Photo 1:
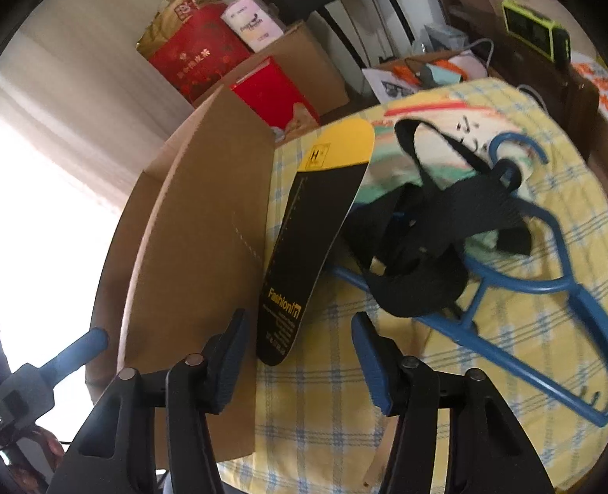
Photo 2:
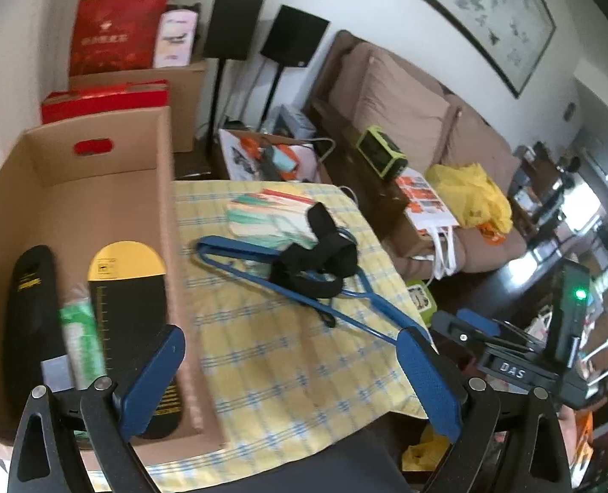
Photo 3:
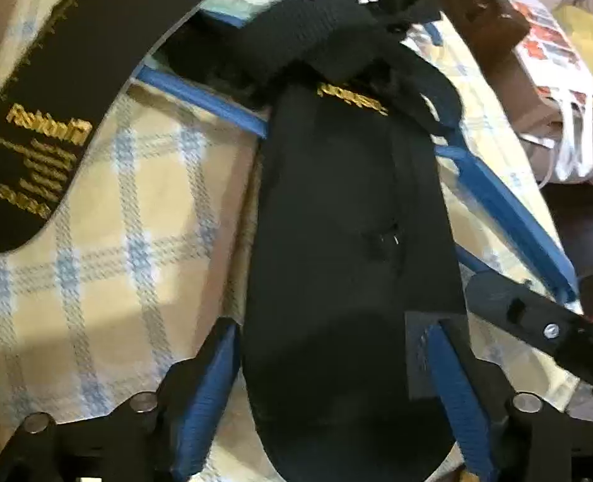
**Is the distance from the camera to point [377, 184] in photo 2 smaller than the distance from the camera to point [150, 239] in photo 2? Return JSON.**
{"result": false}

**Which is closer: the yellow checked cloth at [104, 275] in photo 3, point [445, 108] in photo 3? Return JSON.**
{"result": "yellow checked cloth at [104, 275] in photo 3"}

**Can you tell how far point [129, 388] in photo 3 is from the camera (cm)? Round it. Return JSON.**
{"result_cm": 12}

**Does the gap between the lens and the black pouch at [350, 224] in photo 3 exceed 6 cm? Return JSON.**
{"result": true}

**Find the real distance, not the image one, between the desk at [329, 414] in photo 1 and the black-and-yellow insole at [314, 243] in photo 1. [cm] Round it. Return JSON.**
{"result_cm": 12}

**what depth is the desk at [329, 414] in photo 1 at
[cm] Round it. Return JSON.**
{"result_cm": 14}

